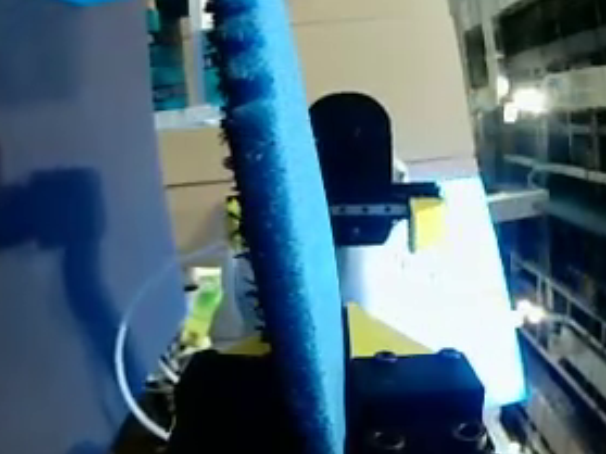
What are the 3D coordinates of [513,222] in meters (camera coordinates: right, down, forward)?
(3.138, 0.033, 6.416)

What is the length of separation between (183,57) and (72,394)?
1.38 metres

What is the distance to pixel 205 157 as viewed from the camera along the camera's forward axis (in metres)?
2.35

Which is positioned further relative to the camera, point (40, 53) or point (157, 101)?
point (157, 101)

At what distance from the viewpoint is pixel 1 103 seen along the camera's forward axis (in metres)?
0.43

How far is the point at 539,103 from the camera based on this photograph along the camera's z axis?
5468 millimetres

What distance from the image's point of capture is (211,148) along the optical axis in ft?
7.71

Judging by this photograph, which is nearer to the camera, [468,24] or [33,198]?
[33,198]

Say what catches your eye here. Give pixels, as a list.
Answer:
- insole (266, 142)

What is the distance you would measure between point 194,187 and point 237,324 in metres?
0.73

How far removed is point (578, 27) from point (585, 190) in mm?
2038

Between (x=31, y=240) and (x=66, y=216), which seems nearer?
(x=31, y=240)

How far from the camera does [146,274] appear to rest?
33.95 inches

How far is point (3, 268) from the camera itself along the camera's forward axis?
435 millimetres

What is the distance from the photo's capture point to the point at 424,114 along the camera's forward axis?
229.9cm

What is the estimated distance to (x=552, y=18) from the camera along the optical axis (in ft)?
15.67

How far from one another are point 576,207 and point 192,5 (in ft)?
17.79

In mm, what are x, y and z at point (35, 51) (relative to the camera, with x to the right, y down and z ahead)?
(-353, -207, 492)
